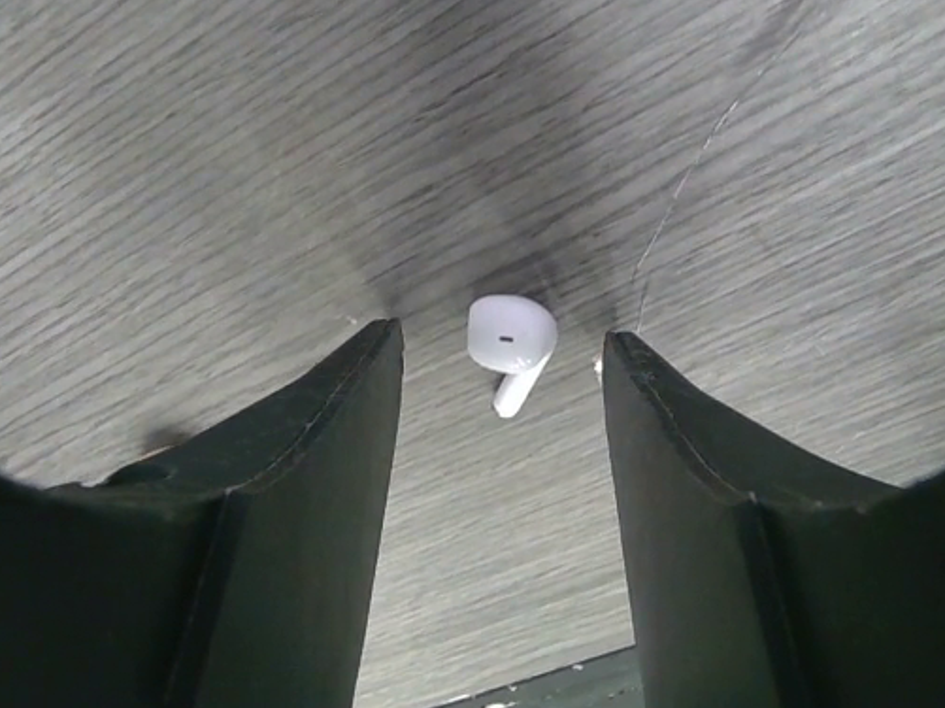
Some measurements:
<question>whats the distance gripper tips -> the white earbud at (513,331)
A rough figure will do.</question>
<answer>8 mm</answer>
